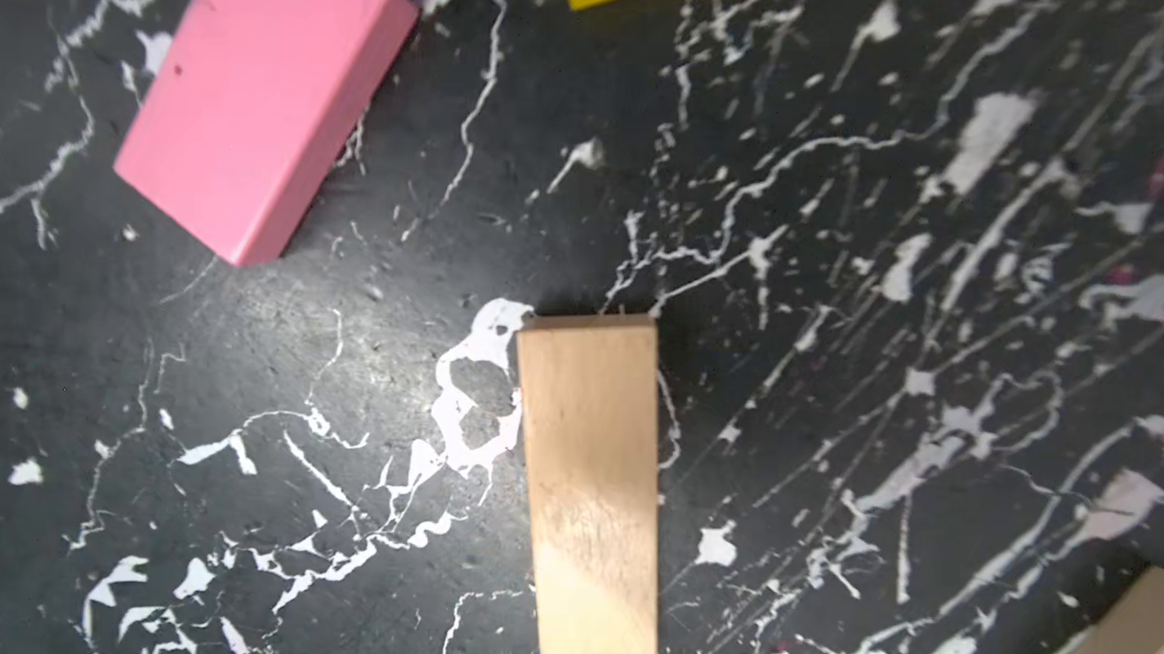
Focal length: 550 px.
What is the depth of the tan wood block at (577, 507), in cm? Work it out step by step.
Actual size ≈ 2.8 cm
Endpoints: (530, 508), (657, 506)
Size in pixels = √((657 − 530)² + (508 − 506)²) = 127 px
Distance = focal length × actual size / size in pixels = 550 × 2.8 / 127 = 12.1 cm
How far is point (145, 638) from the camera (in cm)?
15.5
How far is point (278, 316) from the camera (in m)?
0.128
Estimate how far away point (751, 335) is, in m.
0.125
